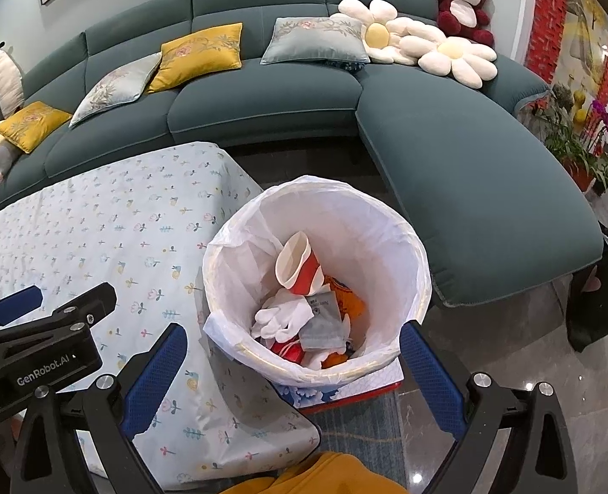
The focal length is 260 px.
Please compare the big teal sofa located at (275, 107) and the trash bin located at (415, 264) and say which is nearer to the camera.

The trash bin.

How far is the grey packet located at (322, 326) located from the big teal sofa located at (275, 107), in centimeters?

73.8cm.

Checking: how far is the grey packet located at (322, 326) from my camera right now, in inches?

15.6in.

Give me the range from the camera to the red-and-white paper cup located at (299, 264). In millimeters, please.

382mm.

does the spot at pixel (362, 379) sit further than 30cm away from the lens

Yes.

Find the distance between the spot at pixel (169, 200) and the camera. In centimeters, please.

38.4cm.

